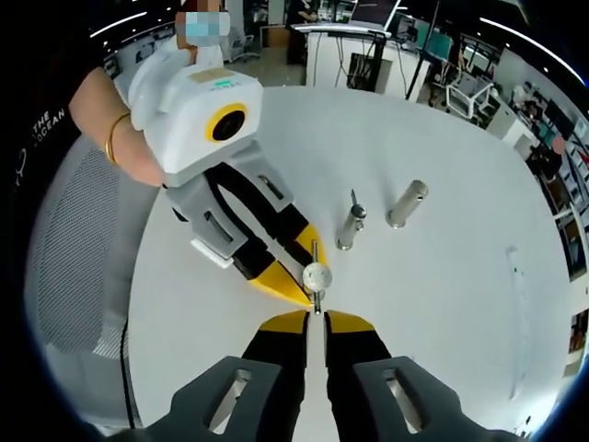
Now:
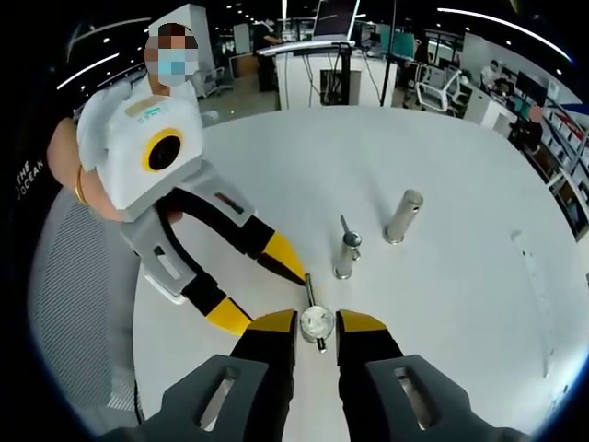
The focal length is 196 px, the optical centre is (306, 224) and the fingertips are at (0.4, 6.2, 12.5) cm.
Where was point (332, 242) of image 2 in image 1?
[338, 215]
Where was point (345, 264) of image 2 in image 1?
[348, 235]
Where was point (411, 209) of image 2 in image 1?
[416, 198]
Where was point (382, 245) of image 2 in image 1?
[384, 226]
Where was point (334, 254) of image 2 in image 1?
[338, 226]
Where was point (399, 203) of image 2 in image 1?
[406, 191]
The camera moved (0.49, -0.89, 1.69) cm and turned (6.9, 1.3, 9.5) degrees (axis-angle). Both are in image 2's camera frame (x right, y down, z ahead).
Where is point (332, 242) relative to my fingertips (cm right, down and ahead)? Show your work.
Match in image 1: (338, 215)
Lens distortion: small
Corrected for the turn = (338, 215) rotated by (-6.9, -1.3, -9.5) degrees = (334, 234)
Disparity in y = 234 - 242 = -8 px, too small to triangulate
Depth by eye ≈ 20.3 cm
Right of the camera = (x - centre x) * depth / focal length = (332 - 306) * 20.3 / 196 = 2.7 cm
Down from the camera = (y - centre y) * depth / focal length = (242 - 224) * 20.3 / 196 = 1.9 cm
Offset = (right, down, depth) - fingertips = (2.7, 1.9, 20.3) - (0.4, 6.2, 12.5) = (2.3, -4.3, 7.8) cm
Would closing now pinch that exact spot? no
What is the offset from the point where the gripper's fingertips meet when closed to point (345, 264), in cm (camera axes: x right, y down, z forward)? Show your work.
Match in image 1: (348, 235)
Lens distortion: too large to triangulate
Depth by eye ≈ 15.4 cm
Right of the camera ≈ 3.2 cm
Down from the camera ≈ 3.3 cm
Offset = (right, down, depth) - fingertips = (3.2, 3.3, 15.4) - (0.4, 6.2, 12.5) = (2.8, -2.9, 2.9) cm
Would closing now pinch that exact spot? no
